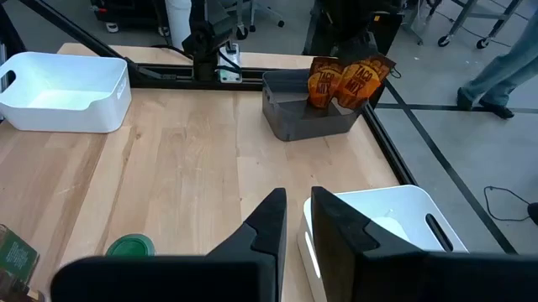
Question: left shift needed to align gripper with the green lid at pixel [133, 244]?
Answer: yes

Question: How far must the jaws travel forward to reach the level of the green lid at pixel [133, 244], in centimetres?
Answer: Around 12.3 cm forward.

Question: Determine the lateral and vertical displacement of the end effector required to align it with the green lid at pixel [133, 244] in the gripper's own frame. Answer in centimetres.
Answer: It's 14.6 cm left and 12.4 cm down.

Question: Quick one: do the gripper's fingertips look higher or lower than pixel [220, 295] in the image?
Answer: In the image, the gripper's fingertips appear higher than pixel [220, 295].

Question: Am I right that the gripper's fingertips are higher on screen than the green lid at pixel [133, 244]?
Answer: Yes.

